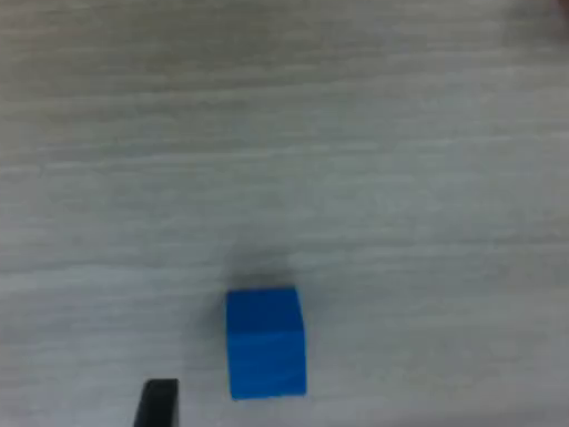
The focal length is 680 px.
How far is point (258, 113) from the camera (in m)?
0.214
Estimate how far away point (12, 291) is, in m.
0.235
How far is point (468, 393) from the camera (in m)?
0.255
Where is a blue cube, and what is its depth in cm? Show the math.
Location: (265, 321)
Opposite edges: (263, 290), (268, 396)
Apparent size = √((268 − 263)² + (396 − 290)²) = 106 px
Real size ≈ 3.4 cm
Distance from the camera = focal length × real size ÷ apparent size = 680 × 3.4 ÷ 106 = 21.8 cm
